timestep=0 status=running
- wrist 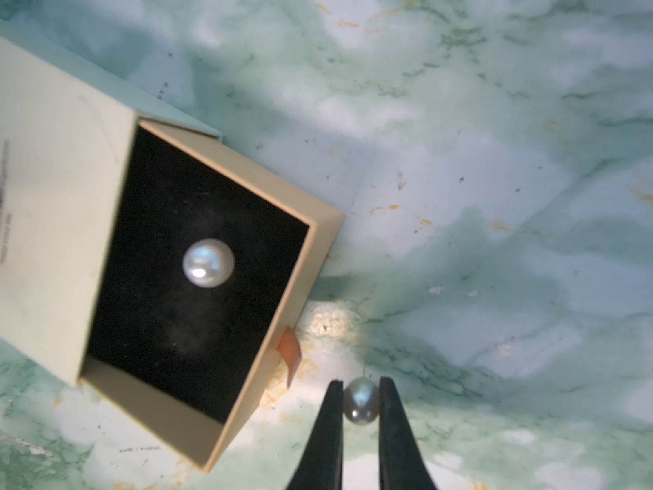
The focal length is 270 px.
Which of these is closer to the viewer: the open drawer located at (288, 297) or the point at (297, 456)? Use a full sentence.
Measured from the camera, the closer of the open drawer located at (288, 297) and the point at (297, 456) is the open drawer located at (288, 297).
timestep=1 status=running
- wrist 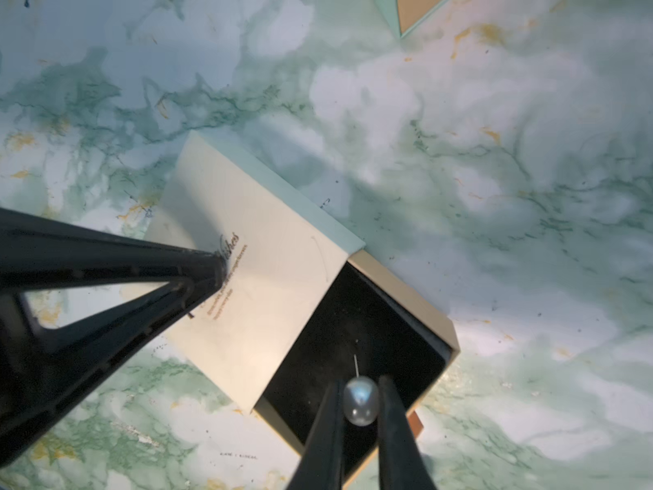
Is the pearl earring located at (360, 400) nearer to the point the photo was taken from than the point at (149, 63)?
yes
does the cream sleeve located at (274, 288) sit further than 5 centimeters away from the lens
yes
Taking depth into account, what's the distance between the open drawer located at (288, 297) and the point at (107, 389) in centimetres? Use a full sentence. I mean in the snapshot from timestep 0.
The straight-line distance between the open drawer located at (288, 297) and the point at (107, 389) is 7.8 centimeters.
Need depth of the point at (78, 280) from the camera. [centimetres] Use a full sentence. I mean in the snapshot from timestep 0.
Along the camera's viewing axis, the point at (78, 280) is 9.4 centimeters out.
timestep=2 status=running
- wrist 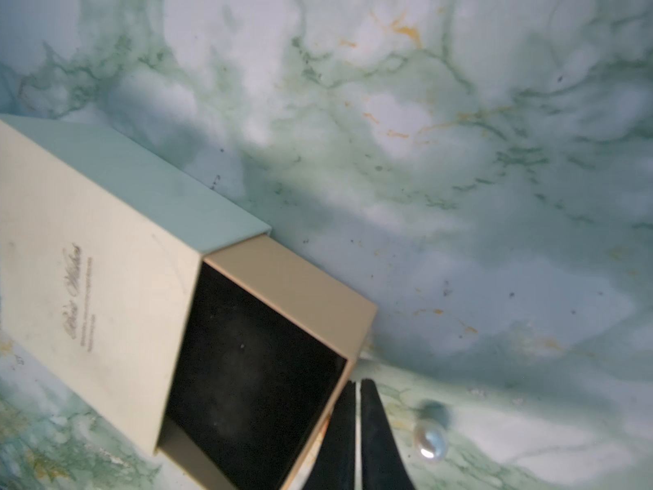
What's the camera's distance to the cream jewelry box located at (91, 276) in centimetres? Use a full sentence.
In camera coordinates, the cream jewelry box located at (91, 276) has a depth of 10.6 centimeters.
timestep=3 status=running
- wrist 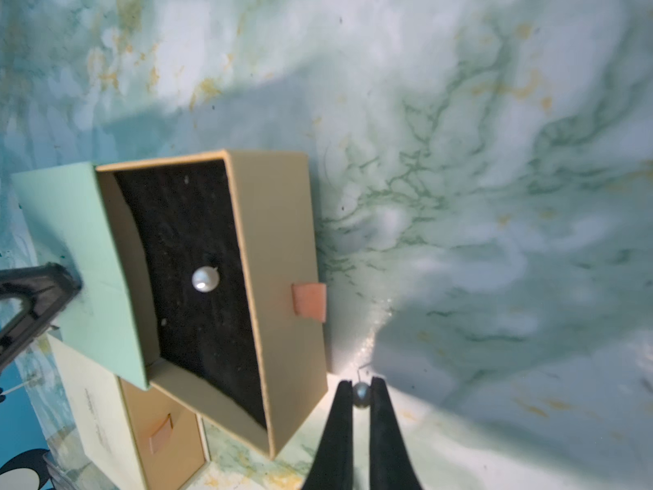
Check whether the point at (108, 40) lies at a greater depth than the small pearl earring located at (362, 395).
yes
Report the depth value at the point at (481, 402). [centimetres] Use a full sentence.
The point at (481, 402) appears at a camera distance of 8.2 centimeters.
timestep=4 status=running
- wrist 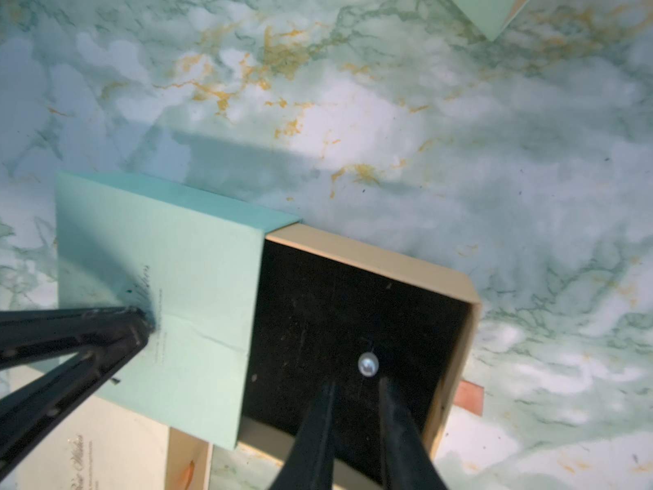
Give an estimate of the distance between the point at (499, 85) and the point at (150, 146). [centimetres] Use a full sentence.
The actual distance between the point at (499, 85) and the point at (150, 146) is close to 16.5 centimeters.
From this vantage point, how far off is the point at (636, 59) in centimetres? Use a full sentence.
The point at (636, 59) sits 8.7 centimeters from the camera.
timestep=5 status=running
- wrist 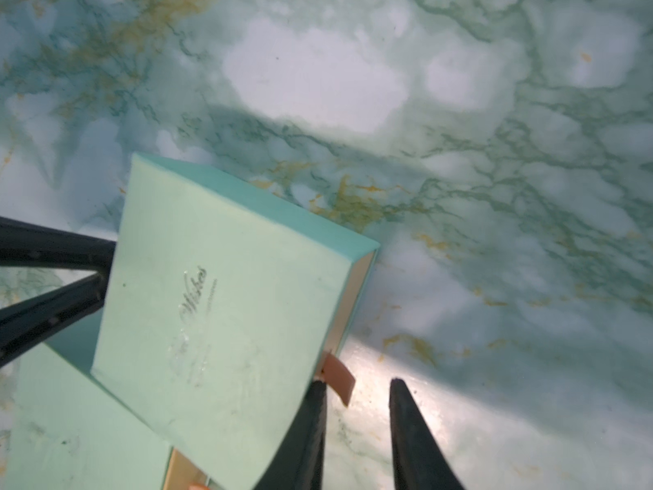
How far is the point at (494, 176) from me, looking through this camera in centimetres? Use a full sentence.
In camera coordinates, the point at (494, 176) has a depth of 9.3 centimeters.
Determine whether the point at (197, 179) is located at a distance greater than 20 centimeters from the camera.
no
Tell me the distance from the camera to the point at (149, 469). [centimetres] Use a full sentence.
The camera is separated from the point at (149, 469) by 11.9 centimeters.
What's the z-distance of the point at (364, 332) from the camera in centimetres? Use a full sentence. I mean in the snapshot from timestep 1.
The camera depth at the point at (364, 332) is 12.1 centimeters.
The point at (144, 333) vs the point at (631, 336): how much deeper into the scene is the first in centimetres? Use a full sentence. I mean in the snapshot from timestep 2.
The additional distance from the camera to the point at (144, 333), beyond the point at (631, 336), is 2.7 centimeters.
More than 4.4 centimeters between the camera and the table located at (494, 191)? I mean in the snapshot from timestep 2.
yes
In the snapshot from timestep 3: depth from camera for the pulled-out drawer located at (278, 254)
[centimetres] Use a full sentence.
The pulled-out drawer located at (278, 254) sits 8.1 centimeters from the camera.
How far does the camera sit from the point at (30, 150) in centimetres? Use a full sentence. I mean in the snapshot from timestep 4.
The distance between the lens and the point at (30, 150) is 17.0 centimeters.
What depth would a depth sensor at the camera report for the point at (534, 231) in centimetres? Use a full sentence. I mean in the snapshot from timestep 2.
The distance between the lens and the point at (534, 231) is 7.9 centimeters.
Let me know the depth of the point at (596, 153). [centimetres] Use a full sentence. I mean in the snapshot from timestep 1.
The camera sees the point at (596, 153) at a depth of 11.1 centimeters.
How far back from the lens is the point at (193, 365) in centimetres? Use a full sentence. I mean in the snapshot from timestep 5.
Looking through the camera, the point at (193, 365) is about 10.5 centimeters away.
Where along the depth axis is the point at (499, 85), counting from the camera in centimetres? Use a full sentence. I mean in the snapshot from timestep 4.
The picture puts the point at (499, 85) at a depth of 10.0 centimeters.
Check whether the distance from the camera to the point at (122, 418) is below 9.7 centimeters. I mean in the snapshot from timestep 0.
no
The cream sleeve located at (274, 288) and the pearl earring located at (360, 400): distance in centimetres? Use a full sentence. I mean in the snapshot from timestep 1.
The pearl earring located at (360, 400) lies at a distance from the cream sleeve located at (274, 288) of about 5.9 centimeters.
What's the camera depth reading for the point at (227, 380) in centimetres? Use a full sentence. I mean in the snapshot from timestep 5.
Looking through the camera, the point at (227, 380) is about 9.9 centimeters away.
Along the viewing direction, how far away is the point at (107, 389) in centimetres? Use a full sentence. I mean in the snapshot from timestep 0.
The depth of the point at (107, 389) is 10.3 centimeters.
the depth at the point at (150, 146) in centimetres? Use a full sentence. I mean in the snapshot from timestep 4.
The point at (150, 146) lies at roughly 14.8 centimeters from the camera.
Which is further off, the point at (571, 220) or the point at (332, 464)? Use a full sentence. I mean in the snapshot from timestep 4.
From the camera's viewpoint, the farther of the point at (571, 220) and the point at (332, 464) is the point at (571, 220).
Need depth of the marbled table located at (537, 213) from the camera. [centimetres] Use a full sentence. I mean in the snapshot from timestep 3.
The marbled table located at (537, 213) lies at roughly 6.4 centimeters from the camera.
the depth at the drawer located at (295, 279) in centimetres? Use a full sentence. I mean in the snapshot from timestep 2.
Along the camera's viewing axis, the drawer located at (295, 279) is 9.4 centimeters out.
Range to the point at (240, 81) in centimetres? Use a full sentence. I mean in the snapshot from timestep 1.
Relative to the camera, the point at (240, 81) sits at a depth of 16.1 centimeters.
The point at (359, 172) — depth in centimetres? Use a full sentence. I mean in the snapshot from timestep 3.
From where the picture was taken, the point at (359, 172) is about 8.8 centimeters away.
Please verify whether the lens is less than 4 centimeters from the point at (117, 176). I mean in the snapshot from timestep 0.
no
